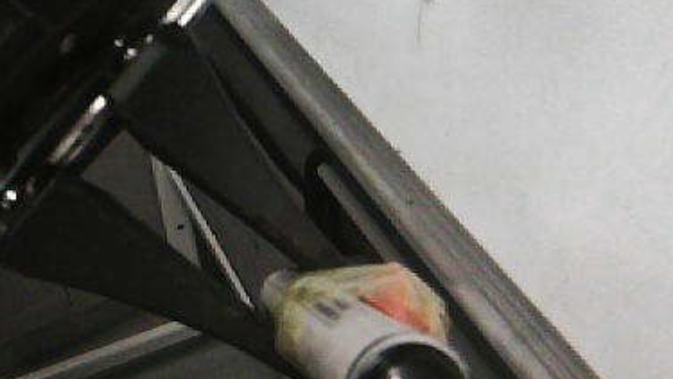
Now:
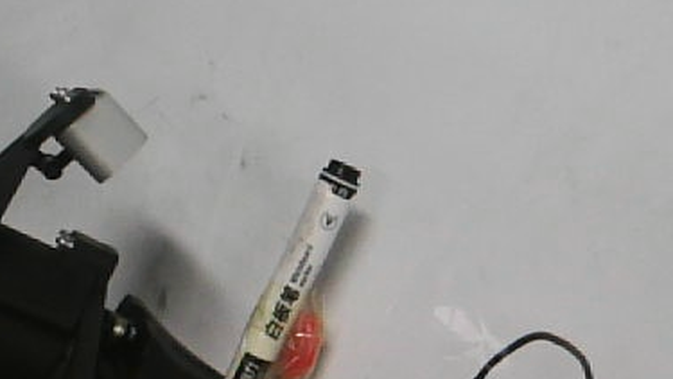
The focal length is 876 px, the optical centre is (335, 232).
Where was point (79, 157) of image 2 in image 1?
moved
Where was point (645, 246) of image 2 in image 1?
out of view
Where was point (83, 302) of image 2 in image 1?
moved
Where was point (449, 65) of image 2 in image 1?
out of view
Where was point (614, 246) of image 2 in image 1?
out of view
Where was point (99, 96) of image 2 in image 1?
moved
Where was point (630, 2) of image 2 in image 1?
out of view
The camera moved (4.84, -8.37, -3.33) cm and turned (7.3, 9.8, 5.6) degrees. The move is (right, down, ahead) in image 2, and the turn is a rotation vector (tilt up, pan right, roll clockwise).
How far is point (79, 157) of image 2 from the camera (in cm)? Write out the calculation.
Match in image 1: it moved, so can't triangulate
Estimated depth: about 28.0 cm
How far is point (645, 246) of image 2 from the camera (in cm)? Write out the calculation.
Match in image 1: out of view, so can't triangulate
Estimated depth: about 27.9 cm
